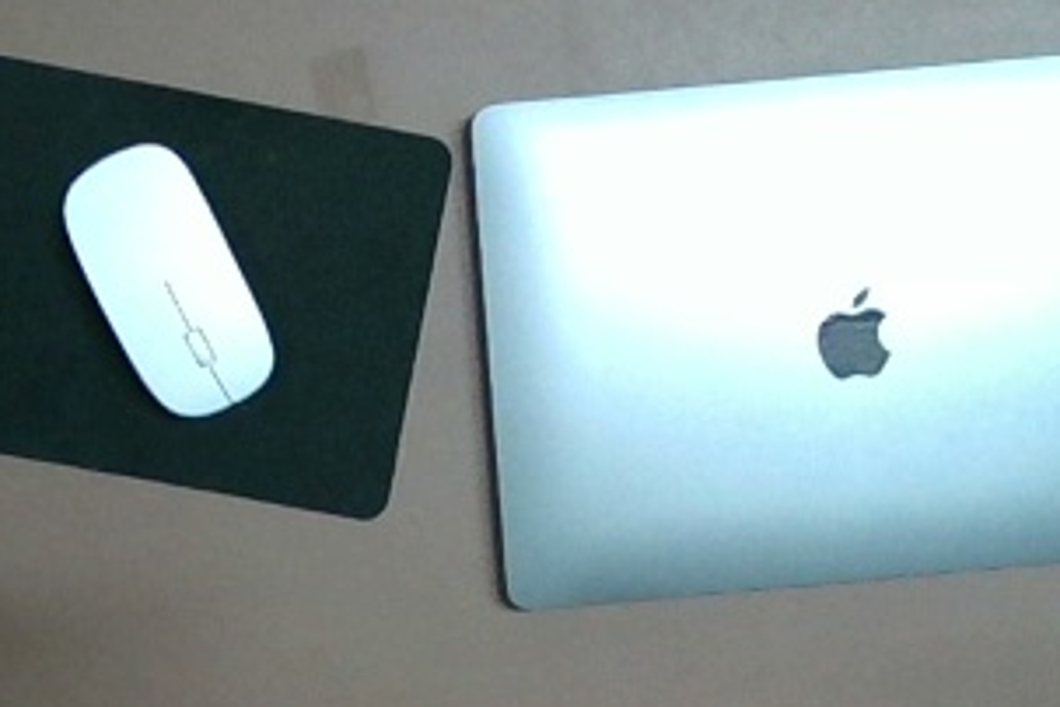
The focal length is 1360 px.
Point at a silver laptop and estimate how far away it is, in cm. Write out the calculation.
Location: (827, 330)
Edges: (833, 79), (876, 574)
Apparent size = sqrt((876 - 833)^2 + (574 - 79)^2) = 497 px
Actual size ≈ 20.7 cm
Depth = focal length * actual size / apparent size = 1360 * 20.7 / 497 = 56.6 cm
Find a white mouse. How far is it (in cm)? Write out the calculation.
Location: (152, 250)
Edges: (105, 158), (230, 408)
Apparent size = sqrt((230 - 105)^2 + (408 - 158)^2) = 280 px
Actual size ≈ 11.3 cm
Depth = focal length * actual size / apparent size = 1360 * 11.3 / 280 = 54.9 cm
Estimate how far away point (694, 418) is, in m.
0.570
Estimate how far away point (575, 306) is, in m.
0.563
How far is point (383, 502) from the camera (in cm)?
58.5
